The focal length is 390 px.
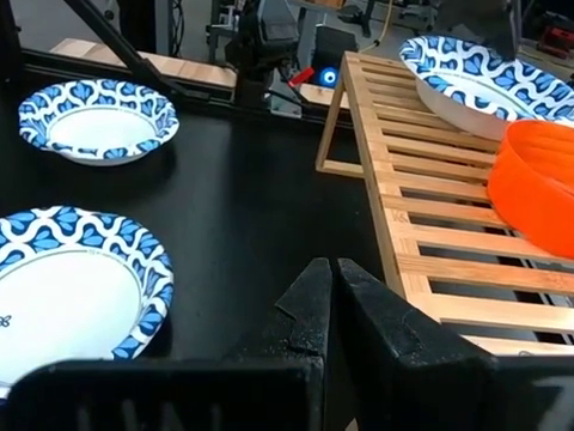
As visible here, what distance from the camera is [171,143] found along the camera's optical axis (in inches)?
21.74

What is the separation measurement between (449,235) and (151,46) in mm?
1711

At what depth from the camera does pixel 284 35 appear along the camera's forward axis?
0.550 m

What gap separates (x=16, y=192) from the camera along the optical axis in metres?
0.431

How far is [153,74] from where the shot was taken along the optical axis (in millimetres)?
601

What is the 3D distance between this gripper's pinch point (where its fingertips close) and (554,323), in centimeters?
15.8

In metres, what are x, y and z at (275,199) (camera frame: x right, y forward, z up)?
(-0.014, 0.501, 0.021)

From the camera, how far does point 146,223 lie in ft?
1.411

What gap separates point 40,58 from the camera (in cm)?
62.3

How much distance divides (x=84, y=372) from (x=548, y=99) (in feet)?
1.459

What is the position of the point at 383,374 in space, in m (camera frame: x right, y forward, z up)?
(0.016, 0.064, -0.026)

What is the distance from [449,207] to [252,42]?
40.5cm

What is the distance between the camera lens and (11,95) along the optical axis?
569mm

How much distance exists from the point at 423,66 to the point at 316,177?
21.5 cm

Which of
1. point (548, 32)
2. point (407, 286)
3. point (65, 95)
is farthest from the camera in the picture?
point (548, 32)

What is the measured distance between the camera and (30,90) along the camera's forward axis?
0.588 m

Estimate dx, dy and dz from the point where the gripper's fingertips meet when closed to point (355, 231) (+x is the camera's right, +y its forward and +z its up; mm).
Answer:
(70, 372, -1)

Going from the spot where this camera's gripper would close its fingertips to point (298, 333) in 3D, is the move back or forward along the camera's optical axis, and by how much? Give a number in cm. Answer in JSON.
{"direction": "back", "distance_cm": 4.3}

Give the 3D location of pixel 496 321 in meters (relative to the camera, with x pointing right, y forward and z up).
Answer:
(0.106, 0.192, -0.054)

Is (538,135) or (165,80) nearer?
(538,135)

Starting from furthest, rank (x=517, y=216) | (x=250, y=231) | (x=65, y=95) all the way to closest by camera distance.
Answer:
(x=65, y=95), (x=250, y=231), (x=517, y=216)

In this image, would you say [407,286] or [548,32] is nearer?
[407,286]

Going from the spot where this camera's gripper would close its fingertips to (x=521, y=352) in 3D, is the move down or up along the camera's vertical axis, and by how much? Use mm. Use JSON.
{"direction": "down", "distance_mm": 47}

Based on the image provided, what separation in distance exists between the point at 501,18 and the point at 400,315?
1.308 feet

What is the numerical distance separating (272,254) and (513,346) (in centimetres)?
27.6

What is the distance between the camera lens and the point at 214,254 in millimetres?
415

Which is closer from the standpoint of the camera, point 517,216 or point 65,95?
point 517,216
